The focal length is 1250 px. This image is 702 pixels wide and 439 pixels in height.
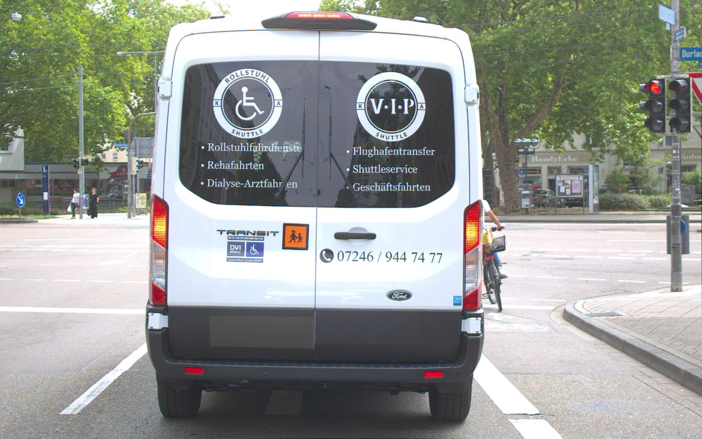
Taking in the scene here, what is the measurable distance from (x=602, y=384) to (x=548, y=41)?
5000 centimetres

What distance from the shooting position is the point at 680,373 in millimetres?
10339

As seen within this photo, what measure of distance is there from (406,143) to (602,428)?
2.45 meters

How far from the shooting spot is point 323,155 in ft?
23.3

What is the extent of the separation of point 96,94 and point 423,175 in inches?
2811

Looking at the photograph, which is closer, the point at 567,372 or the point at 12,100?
the point at 567,372

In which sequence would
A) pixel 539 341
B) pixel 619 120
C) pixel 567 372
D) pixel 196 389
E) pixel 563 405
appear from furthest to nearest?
pixel 619 120
pixel 539 341
pixel 567 372
pixel 563 405
pixel 196 389

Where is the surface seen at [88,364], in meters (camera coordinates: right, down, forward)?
(-2.27, 1.30, 10.91)

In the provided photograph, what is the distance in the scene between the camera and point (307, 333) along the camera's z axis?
7104 mm

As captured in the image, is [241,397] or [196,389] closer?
[196,389]

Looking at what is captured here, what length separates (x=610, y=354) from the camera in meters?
11.8

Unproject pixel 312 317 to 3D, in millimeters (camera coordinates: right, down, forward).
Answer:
(-205, 571, 7054)

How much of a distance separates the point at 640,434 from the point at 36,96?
75400 mm

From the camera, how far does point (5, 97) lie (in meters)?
79.6

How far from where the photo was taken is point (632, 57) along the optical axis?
6896 centimetres

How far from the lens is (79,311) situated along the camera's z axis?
638 inches

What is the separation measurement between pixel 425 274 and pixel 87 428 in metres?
2.48

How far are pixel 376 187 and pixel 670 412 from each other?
3.08 meters

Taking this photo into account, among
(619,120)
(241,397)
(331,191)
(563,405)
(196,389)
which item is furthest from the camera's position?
(619,120)

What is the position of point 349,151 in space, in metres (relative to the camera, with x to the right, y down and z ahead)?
(0.00, -0.36, 7.12)

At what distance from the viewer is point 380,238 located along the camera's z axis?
709 centimetres

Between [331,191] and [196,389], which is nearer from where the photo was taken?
[331,191]

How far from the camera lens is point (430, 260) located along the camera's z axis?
7.10m
